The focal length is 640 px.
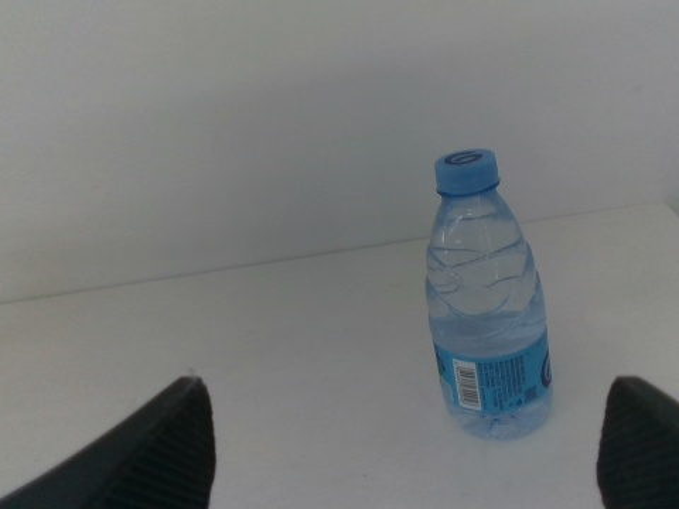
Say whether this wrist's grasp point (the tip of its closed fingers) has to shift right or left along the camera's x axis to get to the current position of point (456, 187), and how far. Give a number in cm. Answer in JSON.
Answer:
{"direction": "right", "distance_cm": 4.5}

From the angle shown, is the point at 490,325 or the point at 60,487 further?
the point at 490,325

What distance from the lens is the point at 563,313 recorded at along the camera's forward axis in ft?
1.539

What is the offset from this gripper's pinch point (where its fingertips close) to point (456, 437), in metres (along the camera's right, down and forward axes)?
(0.056, 0.077, 0.259)

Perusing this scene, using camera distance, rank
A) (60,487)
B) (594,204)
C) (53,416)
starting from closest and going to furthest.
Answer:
1. (60,487)
2. (53,416)
3. (594,204)

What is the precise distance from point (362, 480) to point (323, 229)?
0.334 metres

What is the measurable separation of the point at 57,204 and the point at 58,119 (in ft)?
0.301

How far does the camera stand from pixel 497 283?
325 millimetres

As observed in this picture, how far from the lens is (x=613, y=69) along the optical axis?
1.806 feet

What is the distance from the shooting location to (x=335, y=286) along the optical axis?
580 mm

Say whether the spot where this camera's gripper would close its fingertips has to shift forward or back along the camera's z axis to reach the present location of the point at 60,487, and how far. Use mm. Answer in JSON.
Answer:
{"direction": "back", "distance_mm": 38}

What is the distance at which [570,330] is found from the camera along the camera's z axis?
1.474 ft

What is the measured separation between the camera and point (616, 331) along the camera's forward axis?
1.432 feet

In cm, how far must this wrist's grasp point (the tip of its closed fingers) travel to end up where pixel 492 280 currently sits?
21.8

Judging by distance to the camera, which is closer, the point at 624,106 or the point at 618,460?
the point at 618,460

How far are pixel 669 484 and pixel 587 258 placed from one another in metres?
0.475

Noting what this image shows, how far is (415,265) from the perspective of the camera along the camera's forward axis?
589 mm

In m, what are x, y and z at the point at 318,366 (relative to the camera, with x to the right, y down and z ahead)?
(-0.015, 0.082, 0.471)

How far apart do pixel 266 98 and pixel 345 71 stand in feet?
0.259

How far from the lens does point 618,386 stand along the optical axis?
10.9 centimetres

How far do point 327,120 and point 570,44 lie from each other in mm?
226

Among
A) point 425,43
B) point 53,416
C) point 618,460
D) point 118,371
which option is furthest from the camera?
point 425,43

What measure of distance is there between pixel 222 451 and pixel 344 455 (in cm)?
8.0

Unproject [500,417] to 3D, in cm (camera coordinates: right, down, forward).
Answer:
(8.9, 9.0, 35.1)

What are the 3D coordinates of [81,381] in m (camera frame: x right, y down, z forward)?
(-0.202, 0.099, 0.515)

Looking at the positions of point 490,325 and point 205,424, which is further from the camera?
point 490,325

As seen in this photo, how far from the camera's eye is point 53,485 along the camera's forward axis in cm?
8.1
